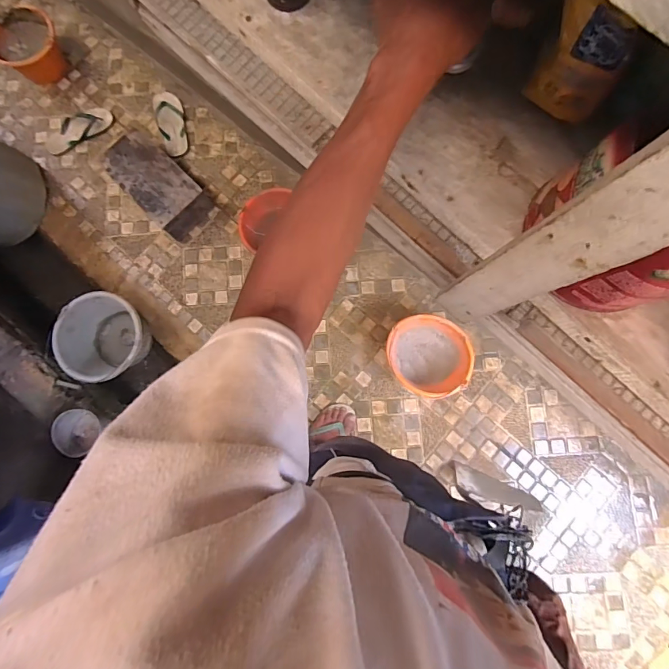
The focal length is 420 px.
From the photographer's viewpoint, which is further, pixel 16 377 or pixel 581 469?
pixel 581 469

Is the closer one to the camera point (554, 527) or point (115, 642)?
point (115, 642)

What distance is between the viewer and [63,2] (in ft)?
4.778

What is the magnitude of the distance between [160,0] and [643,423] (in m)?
0.712

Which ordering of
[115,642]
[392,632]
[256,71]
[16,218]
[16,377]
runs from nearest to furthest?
[115,642] → [392,632] → [256,71] → [16,377] → [16,218]

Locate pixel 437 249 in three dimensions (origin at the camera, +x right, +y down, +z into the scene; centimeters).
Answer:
(11.2, -9.6, 46.3)

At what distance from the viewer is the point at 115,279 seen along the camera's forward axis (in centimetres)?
142.1

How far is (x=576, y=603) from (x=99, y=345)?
1686mm

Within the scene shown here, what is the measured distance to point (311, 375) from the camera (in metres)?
1.418

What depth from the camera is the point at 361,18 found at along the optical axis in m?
0.427

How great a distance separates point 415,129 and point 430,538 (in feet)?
1.265

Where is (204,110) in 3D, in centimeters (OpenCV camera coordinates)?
(-46.4, -80.5, 144.1)

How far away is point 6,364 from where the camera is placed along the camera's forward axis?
1203mm

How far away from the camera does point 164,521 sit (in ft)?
0.486

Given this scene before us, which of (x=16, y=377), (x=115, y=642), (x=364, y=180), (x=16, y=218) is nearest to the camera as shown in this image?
(x=115, y=642)

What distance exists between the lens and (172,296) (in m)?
1.425

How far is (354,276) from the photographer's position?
1.436 metres

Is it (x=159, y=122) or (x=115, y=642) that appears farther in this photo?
(x=159, y=122)

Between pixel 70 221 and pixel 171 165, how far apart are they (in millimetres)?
427

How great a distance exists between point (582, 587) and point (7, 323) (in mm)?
1904

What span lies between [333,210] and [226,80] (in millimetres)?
282

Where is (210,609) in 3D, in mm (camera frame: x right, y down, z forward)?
(-41, 90, 143)

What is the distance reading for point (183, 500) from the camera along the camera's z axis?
0.157 meters
